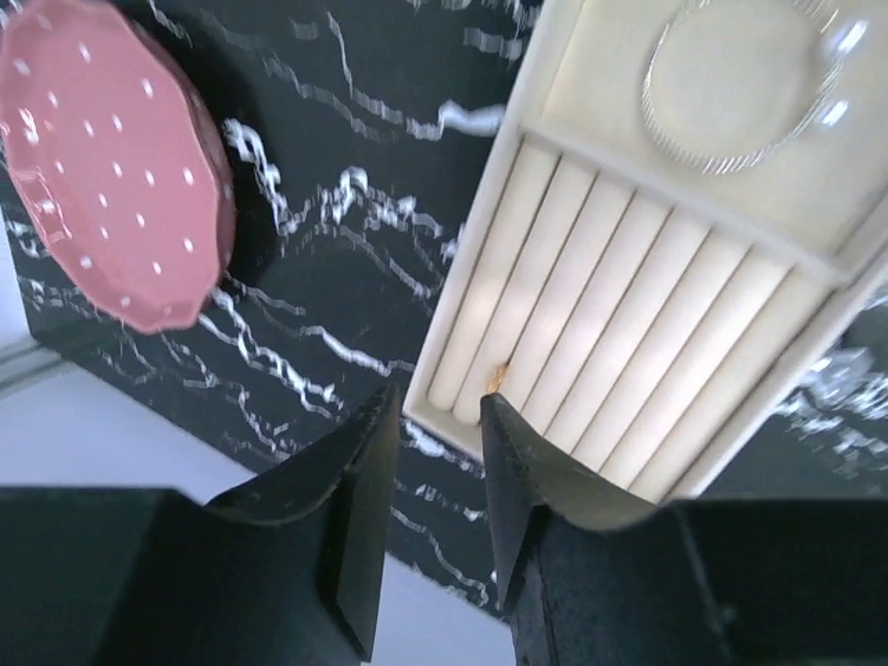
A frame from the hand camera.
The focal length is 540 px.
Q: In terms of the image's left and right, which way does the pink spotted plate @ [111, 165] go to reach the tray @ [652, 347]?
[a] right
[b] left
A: a
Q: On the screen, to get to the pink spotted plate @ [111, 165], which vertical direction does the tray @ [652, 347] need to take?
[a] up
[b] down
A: a
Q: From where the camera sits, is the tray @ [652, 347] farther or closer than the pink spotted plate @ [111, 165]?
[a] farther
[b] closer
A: b
